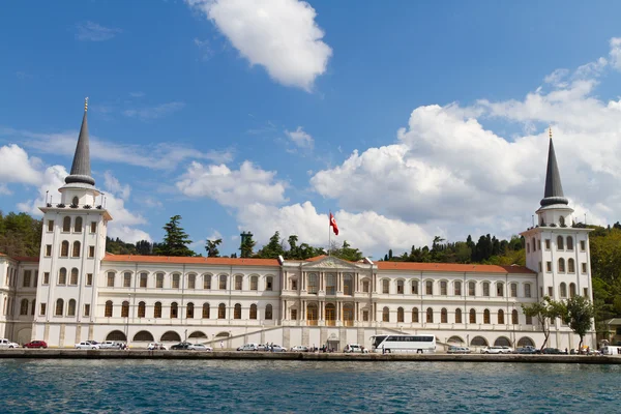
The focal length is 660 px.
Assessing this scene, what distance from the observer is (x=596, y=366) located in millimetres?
59438

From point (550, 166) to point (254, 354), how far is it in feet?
140

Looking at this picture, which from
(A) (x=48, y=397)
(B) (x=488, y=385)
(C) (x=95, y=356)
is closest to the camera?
(A) (x=48, y=397)

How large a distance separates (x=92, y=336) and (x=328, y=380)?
3264 cm

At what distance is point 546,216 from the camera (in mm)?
77312

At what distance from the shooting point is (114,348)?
63.2 m

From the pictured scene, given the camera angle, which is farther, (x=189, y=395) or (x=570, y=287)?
(x=570, y=287)

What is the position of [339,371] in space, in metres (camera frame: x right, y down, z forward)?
(2.26, 12.58, 50.94)

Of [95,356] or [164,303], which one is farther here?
[164,303]

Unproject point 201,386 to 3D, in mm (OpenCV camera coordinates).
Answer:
(-6691, 11004, 40719)

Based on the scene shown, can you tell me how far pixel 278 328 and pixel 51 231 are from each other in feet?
84.5

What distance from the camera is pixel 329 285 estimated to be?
7294cm

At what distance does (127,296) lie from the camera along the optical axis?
6994 cm

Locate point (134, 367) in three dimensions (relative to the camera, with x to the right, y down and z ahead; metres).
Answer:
(-13.47, 12.28, 50.72)

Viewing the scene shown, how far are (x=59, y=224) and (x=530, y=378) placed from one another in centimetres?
4833

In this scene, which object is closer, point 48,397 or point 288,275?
point 48,397

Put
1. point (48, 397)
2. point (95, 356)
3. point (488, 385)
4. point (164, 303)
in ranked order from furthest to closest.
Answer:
point (164, 303) > point (95, 356) > point (488, 385) > point (48, 397)

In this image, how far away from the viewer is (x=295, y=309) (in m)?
72.0

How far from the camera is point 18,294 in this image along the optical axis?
69.6m

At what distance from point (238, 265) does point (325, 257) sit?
9.56 m

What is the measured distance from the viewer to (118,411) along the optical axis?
32.0 m

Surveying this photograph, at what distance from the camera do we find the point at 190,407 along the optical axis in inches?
1321

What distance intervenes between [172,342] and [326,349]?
15781mm
